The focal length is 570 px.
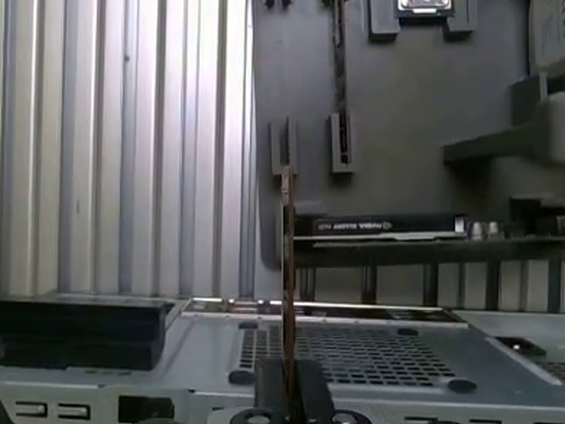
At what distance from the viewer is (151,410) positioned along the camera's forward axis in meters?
0.195

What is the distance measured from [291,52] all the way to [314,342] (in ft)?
0.594

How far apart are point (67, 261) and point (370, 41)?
0.775 feet

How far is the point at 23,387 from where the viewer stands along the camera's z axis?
0.192 meters

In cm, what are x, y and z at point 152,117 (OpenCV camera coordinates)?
(-8.3, -6.0, 35.8)

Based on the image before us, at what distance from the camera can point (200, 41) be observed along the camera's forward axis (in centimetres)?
35.8

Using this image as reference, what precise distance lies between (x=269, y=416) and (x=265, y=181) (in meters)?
0.245

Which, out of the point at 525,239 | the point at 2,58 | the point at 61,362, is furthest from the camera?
the point at 2,58

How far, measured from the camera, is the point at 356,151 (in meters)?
0.355

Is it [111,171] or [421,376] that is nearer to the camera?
[421,376]

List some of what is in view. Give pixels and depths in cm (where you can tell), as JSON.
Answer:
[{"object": "ram", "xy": [286, 268]}, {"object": "expansion card", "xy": [377, 227], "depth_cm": 28.8}]

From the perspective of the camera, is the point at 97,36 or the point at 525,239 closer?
the point at 525,239

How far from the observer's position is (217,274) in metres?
0.362

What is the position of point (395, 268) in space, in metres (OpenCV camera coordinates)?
(0.071, 0.036, 0.370)

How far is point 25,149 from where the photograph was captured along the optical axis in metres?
0.355

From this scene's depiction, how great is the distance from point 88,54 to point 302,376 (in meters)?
0.284

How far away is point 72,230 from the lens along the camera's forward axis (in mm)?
358

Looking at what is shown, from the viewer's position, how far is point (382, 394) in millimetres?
205
